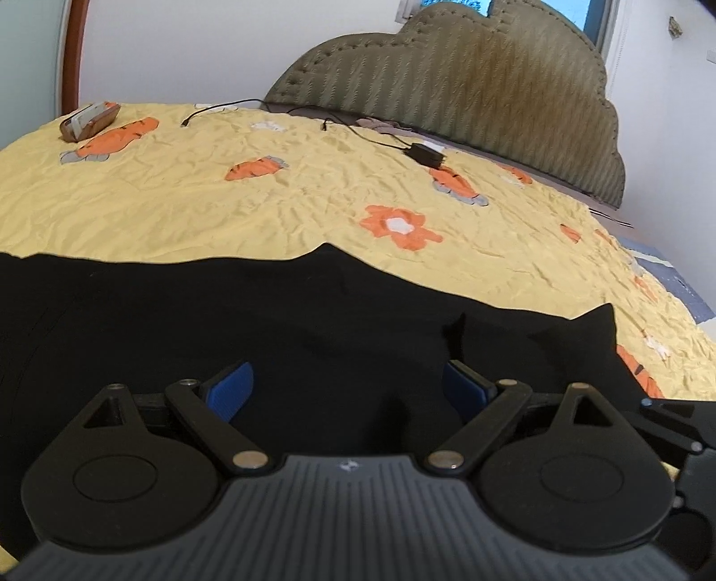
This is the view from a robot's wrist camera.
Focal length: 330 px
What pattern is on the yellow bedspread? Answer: It has orange flowers scattered across it.
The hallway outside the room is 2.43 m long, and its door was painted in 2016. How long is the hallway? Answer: 2.43 m
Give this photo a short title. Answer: Black cloth on a bed
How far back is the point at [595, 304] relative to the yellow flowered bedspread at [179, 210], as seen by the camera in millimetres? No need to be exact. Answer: ~73 millimetres
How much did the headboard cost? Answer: The photo can't show what the headboard cost.
